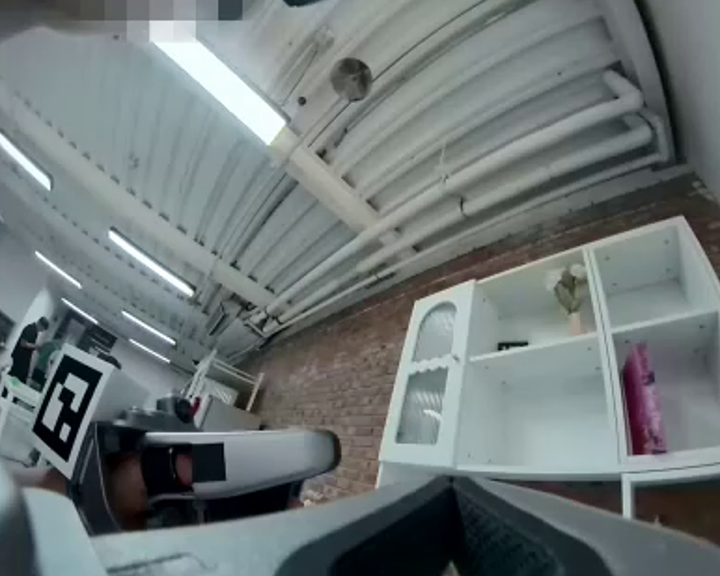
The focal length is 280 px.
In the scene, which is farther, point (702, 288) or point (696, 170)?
point (696, 170)

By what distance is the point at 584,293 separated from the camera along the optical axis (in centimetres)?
66.9

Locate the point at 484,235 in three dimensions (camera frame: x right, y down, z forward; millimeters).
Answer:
(761, -352, 1666)

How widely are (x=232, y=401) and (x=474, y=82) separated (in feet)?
12.538

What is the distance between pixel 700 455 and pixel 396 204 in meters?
2.221

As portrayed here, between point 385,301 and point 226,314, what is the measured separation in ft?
9.638

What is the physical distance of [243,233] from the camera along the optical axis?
3.221 m

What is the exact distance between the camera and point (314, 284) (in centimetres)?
278.8

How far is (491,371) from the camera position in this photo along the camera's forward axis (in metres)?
0.803

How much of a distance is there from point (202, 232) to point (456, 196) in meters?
3.109

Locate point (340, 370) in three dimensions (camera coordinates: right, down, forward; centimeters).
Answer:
(-16.5, 61.5, 214.1)

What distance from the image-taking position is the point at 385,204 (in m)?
2.274

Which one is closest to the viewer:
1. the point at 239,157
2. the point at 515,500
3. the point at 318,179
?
the point at 515,500

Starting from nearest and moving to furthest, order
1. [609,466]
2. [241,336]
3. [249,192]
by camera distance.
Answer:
[609,466] → [249,192] → [241,336]

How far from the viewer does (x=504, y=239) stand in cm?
159.2

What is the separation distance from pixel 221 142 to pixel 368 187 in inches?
54.08

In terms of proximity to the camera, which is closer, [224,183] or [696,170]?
[696,170]

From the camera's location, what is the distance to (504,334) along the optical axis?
1.010m

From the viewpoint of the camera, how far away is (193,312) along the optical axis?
5.008m

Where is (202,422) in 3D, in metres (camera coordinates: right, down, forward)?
(-1.464, 1.111, 2.355)

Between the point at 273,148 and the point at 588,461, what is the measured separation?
7.526ft

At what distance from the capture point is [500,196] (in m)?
1.346

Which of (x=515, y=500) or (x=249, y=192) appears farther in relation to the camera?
(x=249, y=192)
